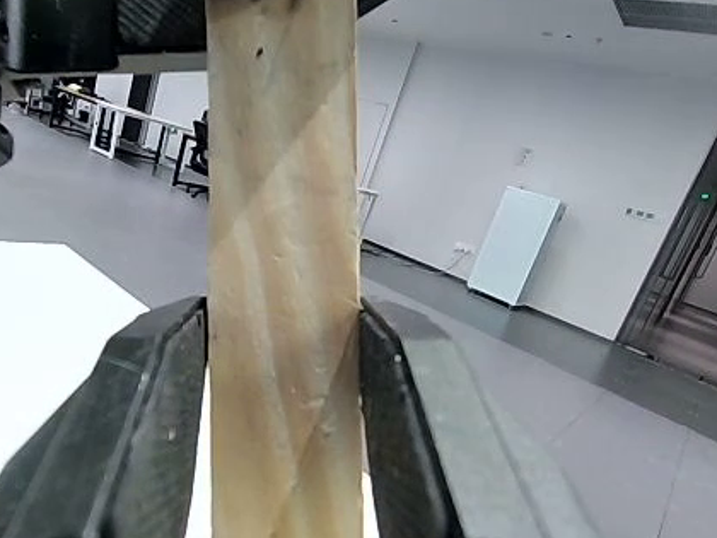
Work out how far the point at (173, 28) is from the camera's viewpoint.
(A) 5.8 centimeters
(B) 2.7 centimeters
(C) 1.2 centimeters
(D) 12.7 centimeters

D

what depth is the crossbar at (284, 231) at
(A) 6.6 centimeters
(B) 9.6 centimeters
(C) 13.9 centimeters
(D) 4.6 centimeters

B

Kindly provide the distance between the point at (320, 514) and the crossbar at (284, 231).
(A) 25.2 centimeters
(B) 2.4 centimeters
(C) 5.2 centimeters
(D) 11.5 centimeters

C

